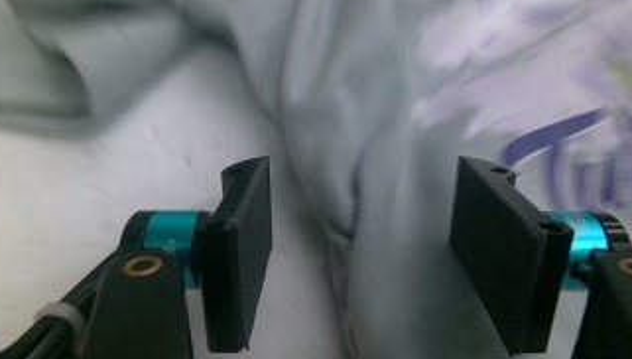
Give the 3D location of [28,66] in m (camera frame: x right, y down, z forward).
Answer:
(-0.087, -0.034, 0.131)

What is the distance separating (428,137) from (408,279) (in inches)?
2.02

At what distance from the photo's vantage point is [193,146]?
113mm

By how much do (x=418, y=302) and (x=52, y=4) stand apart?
143mm

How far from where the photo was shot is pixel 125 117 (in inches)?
5.00

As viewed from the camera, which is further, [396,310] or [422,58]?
[422,58]

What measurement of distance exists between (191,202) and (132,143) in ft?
0.10

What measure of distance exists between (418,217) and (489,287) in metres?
0.03

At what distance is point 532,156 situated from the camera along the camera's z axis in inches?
5.43

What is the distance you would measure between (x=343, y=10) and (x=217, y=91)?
61 mm

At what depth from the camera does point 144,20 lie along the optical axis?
0.13 metres

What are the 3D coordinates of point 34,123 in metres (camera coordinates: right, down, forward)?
(-0.080, -0.016, 0.122)

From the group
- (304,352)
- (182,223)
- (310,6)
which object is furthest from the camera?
(310,6)

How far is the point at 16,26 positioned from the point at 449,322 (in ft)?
0.51

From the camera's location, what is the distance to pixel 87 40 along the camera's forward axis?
131mm

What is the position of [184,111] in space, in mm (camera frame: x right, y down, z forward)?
(-40, -21, 130)

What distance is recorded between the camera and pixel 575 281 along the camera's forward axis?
7.7cm

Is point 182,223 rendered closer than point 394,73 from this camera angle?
Yes

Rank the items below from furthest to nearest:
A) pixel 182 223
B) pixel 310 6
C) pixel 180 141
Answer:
pixel 310 6
pixel 180 141
pixel 182 223

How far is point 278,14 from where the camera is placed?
0.15 m

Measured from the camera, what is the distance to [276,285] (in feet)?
0.31

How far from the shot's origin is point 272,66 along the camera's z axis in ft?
0.43

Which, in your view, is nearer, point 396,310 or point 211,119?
point 396,310
